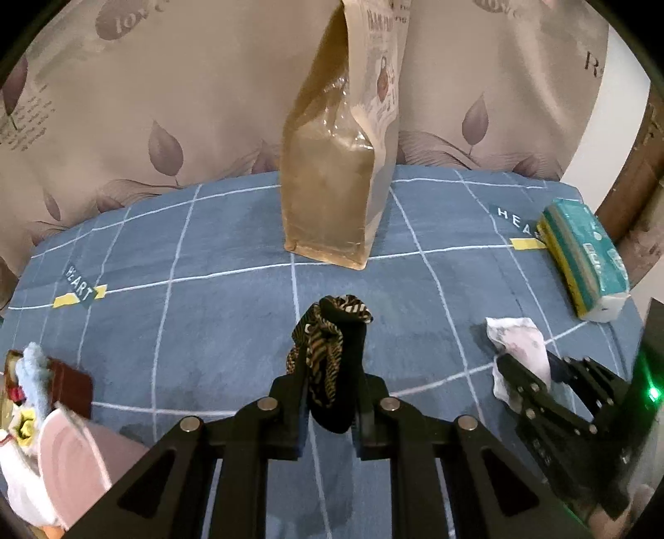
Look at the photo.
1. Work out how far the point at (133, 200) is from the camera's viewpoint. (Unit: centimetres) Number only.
30
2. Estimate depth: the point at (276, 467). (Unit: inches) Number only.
5
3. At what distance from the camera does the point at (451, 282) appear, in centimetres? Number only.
22
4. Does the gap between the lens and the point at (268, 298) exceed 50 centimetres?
No.
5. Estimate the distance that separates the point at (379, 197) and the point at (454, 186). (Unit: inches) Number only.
7
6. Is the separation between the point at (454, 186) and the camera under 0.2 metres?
No.
